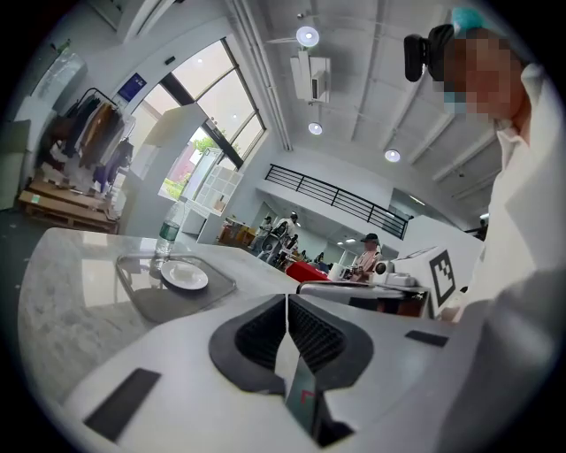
Estimate the camera's range to the white plate.
About 0.34 m.

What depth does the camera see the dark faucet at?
I can't tell, because I don't see any dark faucet.

